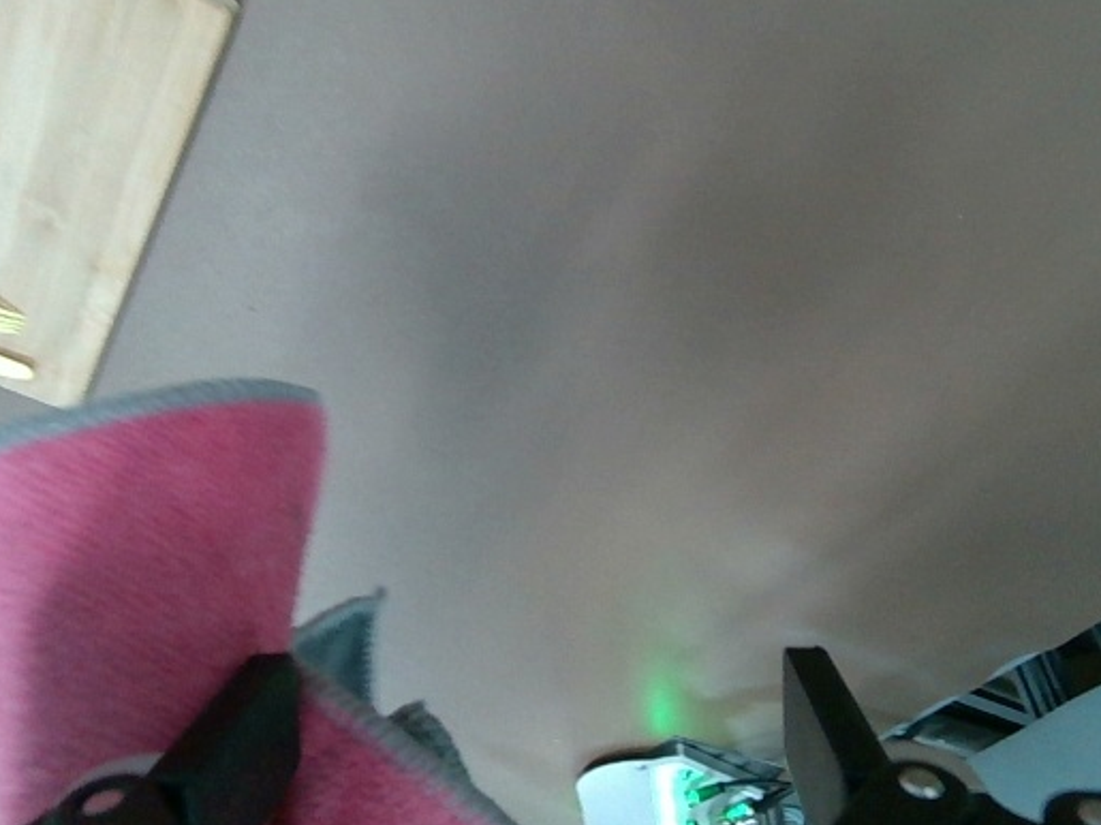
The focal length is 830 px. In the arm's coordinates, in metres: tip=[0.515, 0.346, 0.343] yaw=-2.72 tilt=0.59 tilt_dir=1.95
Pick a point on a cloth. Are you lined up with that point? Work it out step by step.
Cloth: pixel (125, 535)
Where the gripper would land: (588, 43)
Offset right in the picture: about -0.070 m
Offset up in the picture: about 0.037 m, ignoring height (the point only appears below the landing spot because of the viewpoint)
Picture right, in the arm's axes = (cos(yaw), sin(yaw)) = (cos(-2.72), sin(-2.72)) = (-0.912, -0.409)
Picture up, in the arm's axes = (-sin(yaw), cos(yaw)) = (0.409, -0.912)
Move = offset right * picture right + offset up * picture up = -0.070 * (-0.912, -0.409) + 0.037 * (0.409, -0.912) = (0.079, -0.005) m
Goal = tip + move = (0.515, 0.346) + (0.079, -0.005) = (0.594, 0.341) m
Distance to move = sqrt(0.079^2 + (-0.005)^2) = 0.079 m
Lined up (within 0.02 m)? 0.079 >= 0.02, so no
